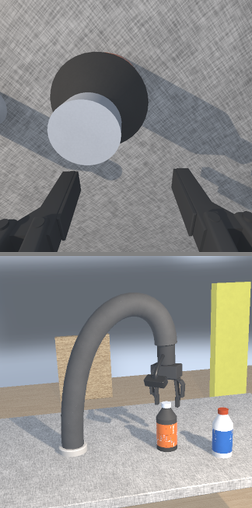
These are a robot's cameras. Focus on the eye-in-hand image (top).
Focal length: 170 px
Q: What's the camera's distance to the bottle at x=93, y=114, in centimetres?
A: 6.5
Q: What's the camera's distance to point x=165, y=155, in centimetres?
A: 24.9
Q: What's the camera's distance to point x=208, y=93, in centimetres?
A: 21.3
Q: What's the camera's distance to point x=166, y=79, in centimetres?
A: 20.5
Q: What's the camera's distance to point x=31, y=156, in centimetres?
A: 24.8
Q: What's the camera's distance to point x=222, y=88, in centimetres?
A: 21.0
